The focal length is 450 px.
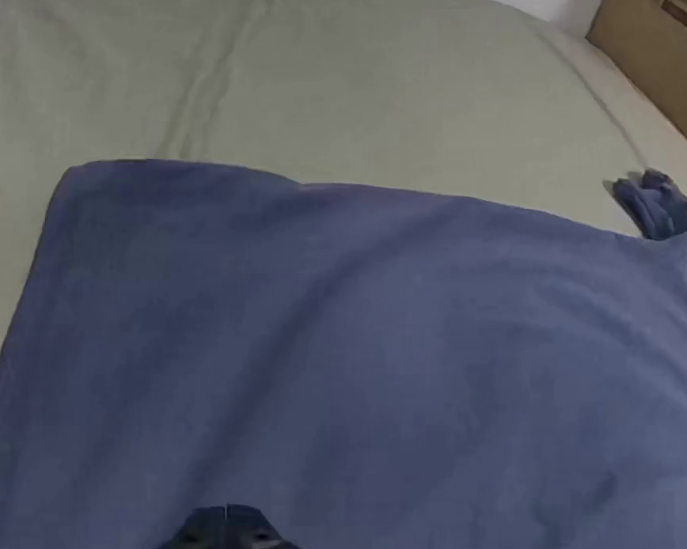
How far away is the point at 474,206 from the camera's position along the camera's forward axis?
0.303 metres

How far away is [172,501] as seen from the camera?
0.139 metres

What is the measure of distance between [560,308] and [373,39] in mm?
354

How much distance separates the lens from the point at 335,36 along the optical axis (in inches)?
17.62

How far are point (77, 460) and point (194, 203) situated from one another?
0.148 meters

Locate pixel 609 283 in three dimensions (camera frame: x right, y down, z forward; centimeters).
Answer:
(19.8, 0.1, 30.3)

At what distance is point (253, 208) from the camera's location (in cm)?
24.4

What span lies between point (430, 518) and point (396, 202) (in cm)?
18.2

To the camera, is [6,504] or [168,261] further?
[168,261]

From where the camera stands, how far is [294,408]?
17.7cm

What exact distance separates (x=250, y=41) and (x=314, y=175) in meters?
0.210

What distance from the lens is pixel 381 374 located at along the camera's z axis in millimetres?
200

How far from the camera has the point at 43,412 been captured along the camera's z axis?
0.142m

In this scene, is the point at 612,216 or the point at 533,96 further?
the point at 533,96

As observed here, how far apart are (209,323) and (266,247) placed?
0.055m

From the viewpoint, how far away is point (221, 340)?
0.615 ft

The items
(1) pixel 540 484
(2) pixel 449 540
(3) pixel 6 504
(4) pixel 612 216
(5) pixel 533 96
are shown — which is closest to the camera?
(3) pixel 6 504

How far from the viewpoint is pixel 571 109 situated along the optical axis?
51.8 centimetres

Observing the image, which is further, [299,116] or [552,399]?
[299,116]

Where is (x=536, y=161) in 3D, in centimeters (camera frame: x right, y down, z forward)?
(17.4, -10.0, 37.9)

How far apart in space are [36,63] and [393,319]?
0.365 metres

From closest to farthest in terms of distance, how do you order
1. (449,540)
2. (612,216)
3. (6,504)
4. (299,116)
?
(6,504)
(449,540)
(299,116)
(612,216)

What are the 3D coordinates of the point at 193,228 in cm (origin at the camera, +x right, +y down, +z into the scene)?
(-7.6, -2.5, 22.3)
